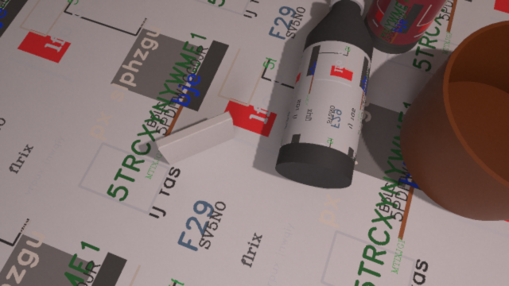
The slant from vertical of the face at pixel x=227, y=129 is 0°.
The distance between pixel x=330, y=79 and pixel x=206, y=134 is 0.102m.
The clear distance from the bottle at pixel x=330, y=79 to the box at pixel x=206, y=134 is 0.040m.
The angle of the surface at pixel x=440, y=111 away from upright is 1°.
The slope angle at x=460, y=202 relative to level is 86°.
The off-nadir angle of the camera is 20°.
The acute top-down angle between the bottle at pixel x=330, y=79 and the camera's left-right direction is 76°.
